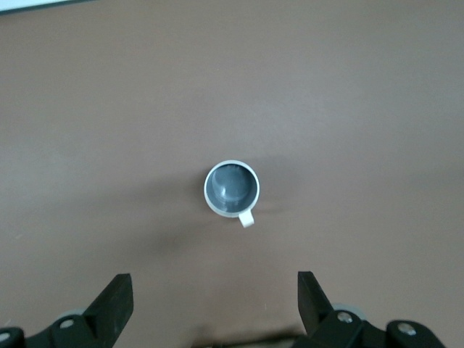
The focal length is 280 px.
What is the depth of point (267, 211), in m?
0.51
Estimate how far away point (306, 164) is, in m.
0.50
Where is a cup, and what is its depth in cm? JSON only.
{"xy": [230, 183], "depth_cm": 50.2}
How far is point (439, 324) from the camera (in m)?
0.53
